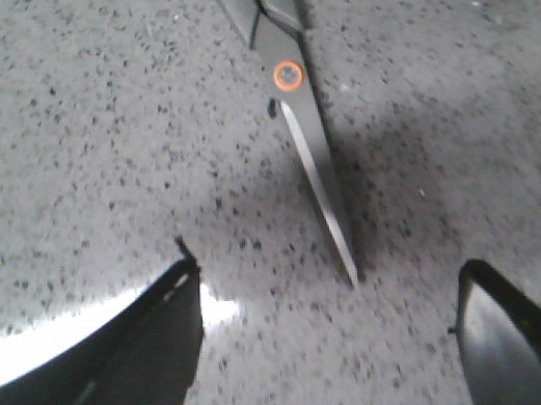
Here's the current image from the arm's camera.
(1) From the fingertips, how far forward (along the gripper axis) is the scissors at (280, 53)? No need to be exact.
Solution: 9 centimeters in the pointing direction.
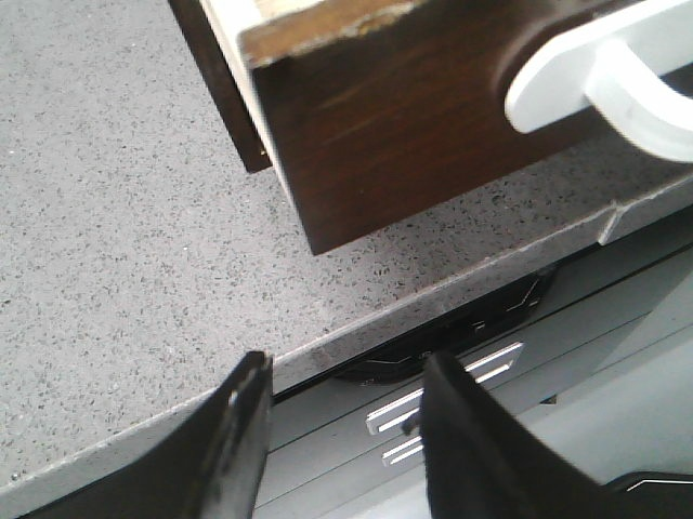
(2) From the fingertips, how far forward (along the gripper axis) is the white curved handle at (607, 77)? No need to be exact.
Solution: 2 centimeters in the pointing direction.
